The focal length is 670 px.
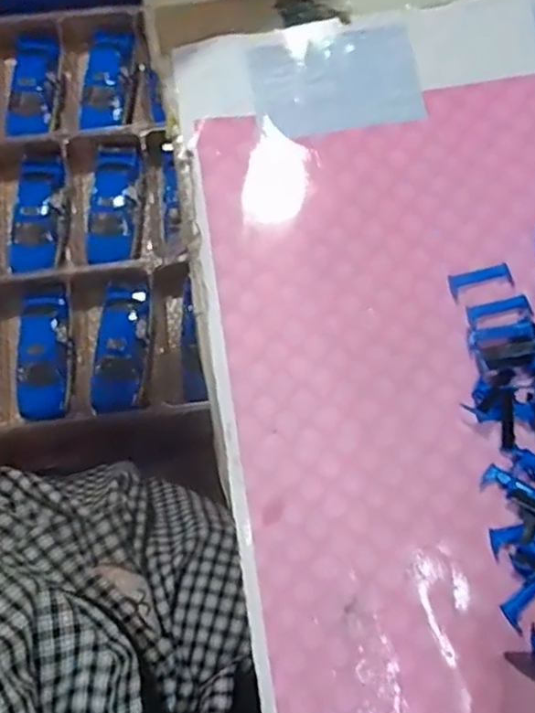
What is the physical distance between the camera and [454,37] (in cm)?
43.0

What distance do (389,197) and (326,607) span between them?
0.799ft

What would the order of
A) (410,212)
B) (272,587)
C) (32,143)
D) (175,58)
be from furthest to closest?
1. (32,143)
2. (175,58)
3. (410,212)
4. (272,587)

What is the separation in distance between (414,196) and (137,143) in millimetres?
403

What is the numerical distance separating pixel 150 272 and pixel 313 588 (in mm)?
390

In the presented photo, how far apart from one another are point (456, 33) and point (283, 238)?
0.18m

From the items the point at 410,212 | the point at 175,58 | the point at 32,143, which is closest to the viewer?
the point at 410,212

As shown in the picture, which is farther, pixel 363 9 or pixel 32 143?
pixel 32 143

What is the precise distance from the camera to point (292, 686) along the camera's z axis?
1.160 feet

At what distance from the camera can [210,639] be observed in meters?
0.50

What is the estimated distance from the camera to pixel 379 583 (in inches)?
14.35

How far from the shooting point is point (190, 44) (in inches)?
17.62

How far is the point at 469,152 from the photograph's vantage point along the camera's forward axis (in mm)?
414

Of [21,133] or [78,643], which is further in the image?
[21,133]

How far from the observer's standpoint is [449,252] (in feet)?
1.31

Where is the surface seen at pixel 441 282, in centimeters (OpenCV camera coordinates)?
(10.6, -4.5, 39.7)

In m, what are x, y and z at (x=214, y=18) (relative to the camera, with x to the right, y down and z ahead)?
(-0.035, -0.227, 0.451)

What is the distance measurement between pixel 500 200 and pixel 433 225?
0.152 feet

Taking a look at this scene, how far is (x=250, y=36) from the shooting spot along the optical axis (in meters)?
0.45

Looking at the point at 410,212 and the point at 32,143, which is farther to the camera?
the point at 32,143

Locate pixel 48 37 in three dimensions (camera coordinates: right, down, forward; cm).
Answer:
(-24.1, -35.5, 76.2)

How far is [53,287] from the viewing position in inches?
26.81

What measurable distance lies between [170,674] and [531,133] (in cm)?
42.5
